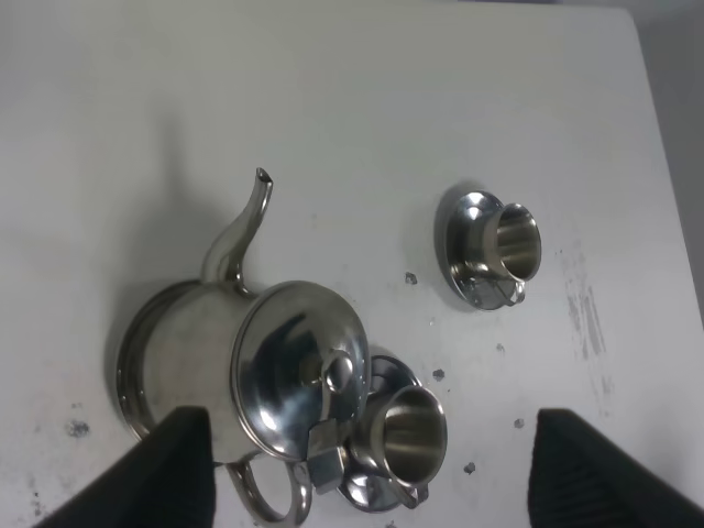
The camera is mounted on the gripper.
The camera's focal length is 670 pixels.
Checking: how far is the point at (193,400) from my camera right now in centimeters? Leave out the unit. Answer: 27.5
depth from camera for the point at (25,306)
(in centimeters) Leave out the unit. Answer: 29.4
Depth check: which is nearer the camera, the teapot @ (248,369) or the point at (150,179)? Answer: teapot @ (248,369)
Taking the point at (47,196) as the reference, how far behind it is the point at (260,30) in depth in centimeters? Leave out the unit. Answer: 9.5
